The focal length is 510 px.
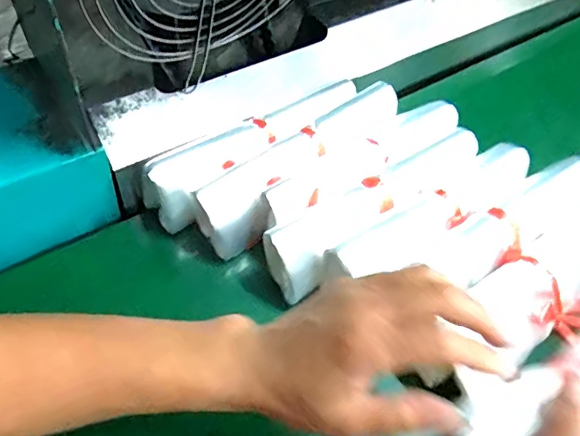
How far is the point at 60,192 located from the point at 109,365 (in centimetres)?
18.0

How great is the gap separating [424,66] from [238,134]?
240 millimetres

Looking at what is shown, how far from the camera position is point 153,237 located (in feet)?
1.45

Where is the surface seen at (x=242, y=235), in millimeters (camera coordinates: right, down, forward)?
(-38, 14, 409)

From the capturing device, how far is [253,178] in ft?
1.31

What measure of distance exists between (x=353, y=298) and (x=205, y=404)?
0.316ft

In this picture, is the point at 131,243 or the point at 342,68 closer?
the point at 131,243

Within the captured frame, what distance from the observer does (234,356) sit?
0.901ft

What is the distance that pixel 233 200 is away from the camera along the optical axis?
0.40 m

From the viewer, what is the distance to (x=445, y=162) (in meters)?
0.42

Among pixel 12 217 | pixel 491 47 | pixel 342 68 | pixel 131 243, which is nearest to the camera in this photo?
pixel 12 217

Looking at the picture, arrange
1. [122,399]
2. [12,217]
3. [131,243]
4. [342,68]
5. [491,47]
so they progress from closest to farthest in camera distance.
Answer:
[122,399], [12,217], [131,243], [342,68], [491,47]

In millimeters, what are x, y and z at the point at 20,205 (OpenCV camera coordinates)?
(-199, -9, 380)

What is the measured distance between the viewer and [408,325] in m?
0.25

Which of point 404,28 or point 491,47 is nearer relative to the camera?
point 404,28

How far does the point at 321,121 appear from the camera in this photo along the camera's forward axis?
438 mm

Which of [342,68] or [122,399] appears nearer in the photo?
[122,399]

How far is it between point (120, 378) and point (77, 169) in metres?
0.18

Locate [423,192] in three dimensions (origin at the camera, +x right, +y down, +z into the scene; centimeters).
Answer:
(10.5, -2.0, 40.6)

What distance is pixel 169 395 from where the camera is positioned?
0.879ft

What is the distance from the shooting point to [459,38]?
54.0 cm

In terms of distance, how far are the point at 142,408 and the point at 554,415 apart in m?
0.22
